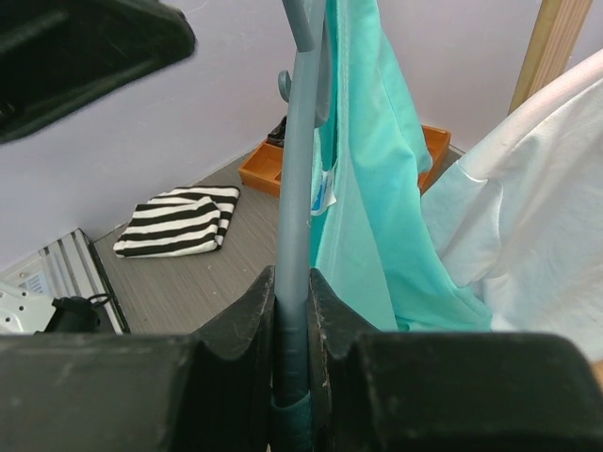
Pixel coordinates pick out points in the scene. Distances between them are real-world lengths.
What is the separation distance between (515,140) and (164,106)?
67.4 centimetres

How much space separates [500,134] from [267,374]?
207 mm

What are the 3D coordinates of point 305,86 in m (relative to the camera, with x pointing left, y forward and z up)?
(-0.003, 0.133, 0.052)

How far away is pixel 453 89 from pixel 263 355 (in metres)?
0.751

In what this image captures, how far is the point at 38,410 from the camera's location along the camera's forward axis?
0.030m

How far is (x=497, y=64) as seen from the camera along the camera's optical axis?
602 mm

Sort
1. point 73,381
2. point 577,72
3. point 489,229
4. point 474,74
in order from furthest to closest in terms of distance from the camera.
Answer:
1. point 474,74
2. point 489,229
3. point 577,72
4. point 73,381

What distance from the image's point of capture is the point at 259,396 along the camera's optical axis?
7.6 cm

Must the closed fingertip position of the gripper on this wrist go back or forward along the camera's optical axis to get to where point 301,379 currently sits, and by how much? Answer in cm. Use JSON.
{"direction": "back", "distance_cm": 4.9}

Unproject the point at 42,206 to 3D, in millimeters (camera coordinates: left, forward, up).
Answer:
(497, 718, 46)

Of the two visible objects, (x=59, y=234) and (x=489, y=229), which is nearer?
(x=489, y=229)

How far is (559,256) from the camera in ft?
1.028

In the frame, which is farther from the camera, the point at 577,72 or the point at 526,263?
the point at 526,263

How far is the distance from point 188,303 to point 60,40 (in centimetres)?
57.4

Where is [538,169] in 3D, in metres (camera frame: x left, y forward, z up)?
(-0.152, 0.230, 0.038)

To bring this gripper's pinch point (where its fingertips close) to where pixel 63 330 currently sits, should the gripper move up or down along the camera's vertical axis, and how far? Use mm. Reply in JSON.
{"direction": "down", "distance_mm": 116}

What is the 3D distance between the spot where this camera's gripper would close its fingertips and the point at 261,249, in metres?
0.540

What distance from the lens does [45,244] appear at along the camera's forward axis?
0.766 m

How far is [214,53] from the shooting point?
28.62 inches

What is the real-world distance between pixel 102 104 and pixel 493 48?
2.219 feet

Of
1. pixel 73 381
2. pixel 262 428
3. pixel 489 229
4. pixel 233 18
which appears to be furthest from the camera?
pixel 233 18

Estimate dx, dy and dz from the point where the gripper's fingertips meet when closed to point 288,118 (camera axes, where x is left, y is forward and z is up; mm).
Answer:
(1, -20, 57)

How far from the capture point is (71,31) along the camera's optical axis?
108mm

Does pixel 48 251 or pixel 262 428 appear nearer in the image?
pixel 262 428

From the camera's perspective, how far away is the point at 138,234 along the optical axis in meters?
0.728

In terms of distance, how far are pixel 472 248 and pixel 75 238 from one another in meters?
0.765

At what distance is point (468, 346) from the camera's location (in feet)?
0.108
